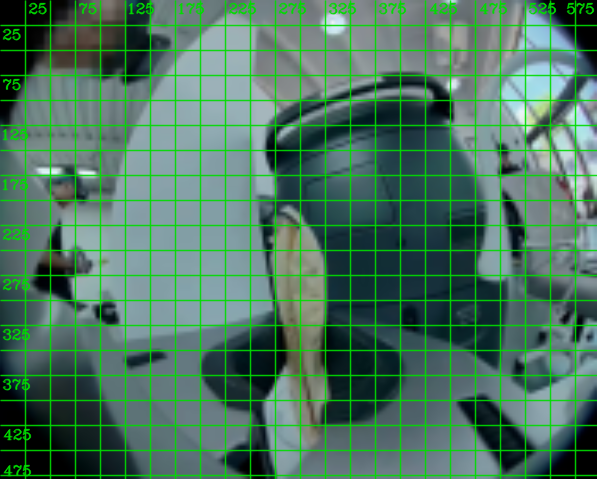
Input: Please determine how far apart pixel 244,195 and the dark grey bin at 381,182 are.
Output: 0.26 m
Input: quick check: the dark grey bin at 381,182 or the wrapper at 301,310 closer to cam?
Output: the wrapper
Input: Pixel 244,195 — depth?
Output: 0.28 m
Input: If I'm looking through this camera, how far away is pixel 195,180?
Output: 0.20 m
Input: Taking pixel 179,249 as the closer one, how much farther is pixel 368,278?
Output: 0.06 m
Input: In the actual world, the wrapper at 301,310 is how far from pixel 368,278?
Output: 0.20 m
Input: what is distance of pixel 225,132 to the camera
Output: 0.26 m
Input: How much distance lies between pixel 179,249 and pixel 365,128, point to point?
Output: 0.39 m
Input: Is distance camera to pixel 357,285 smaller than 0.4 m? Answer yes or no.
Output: yes
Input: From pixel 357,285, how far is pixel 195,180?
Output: 0.32 m
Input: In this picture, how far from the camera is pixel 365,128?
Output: 0.24 m
